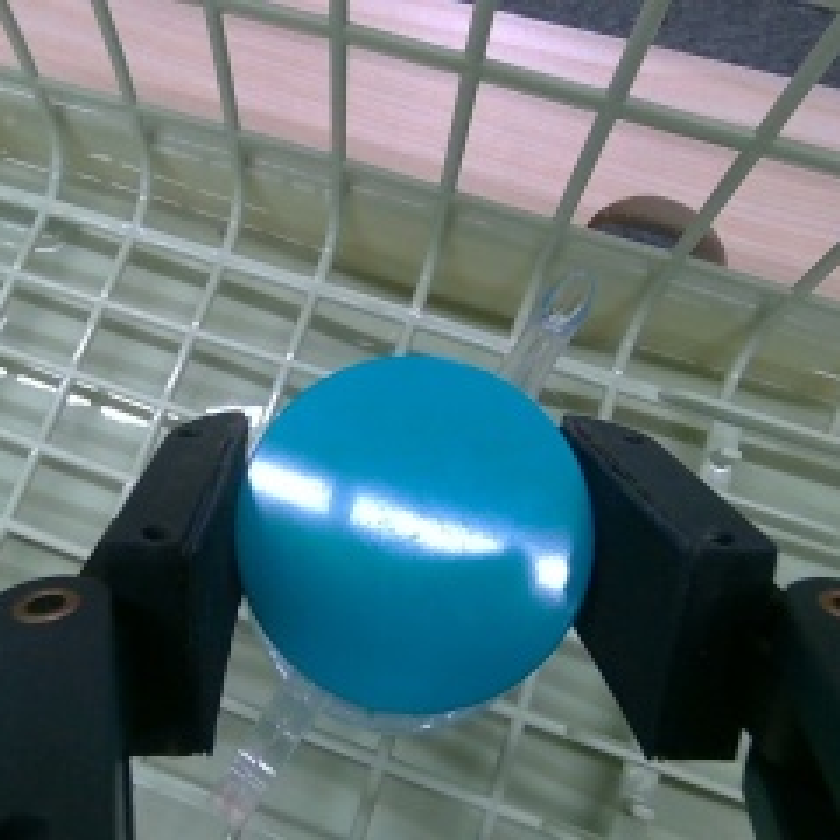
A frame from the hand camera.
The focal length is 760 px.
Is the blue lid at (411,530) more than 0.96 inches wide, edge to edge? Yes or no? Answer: yes
